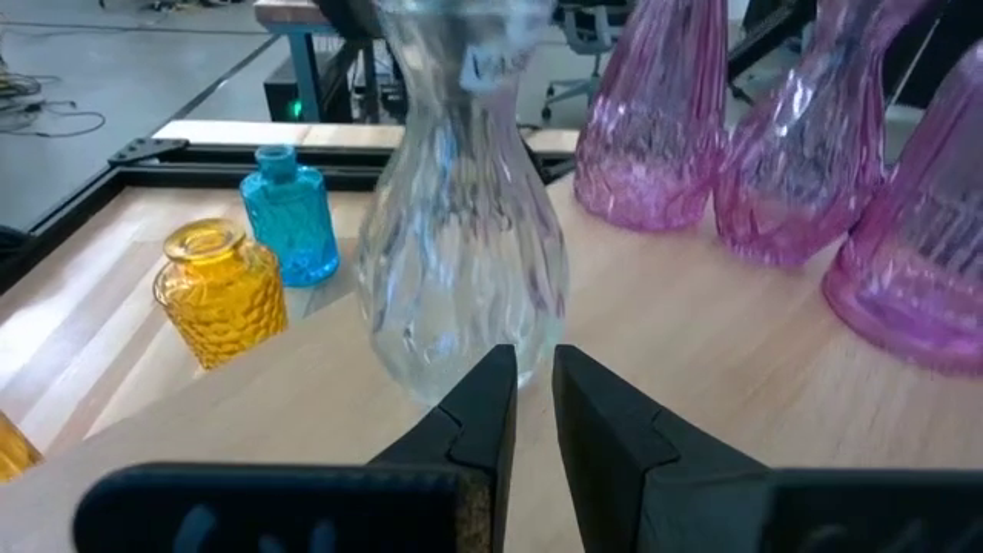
Scanning the picture left to right like English text, which would you reach first, the yellow vase at (217,284) or the pink vase at (650,143)?

the yellow vase

Which vertical line of a 3x3 composition grid lies farther from the yellow vase at (217,284): left or right?

right

If the camera were rotated 180 degrees about its viewing axis, would the pink vase at (650,143) appear to the right of the gripper?

no

